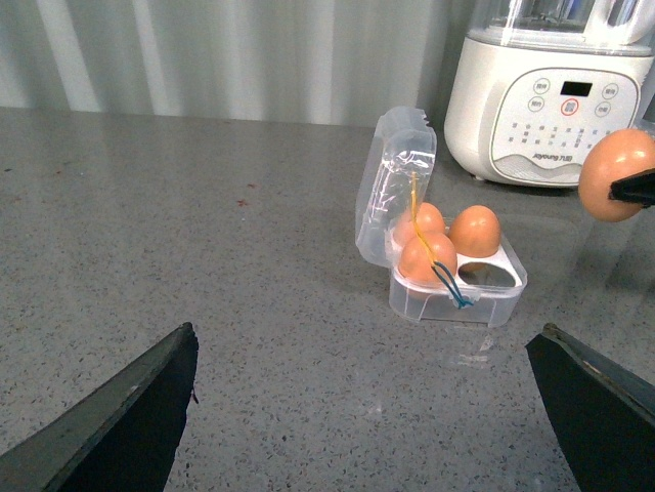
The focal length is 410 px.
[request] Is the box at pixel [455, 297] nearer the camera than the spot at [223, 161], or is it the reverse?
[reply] box at pixel [455, 297]
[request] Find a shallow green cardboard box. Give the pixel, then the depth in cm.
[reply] not in the image
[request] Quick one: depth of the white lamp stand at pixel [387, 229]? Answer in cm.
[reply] no white lamp stand visible
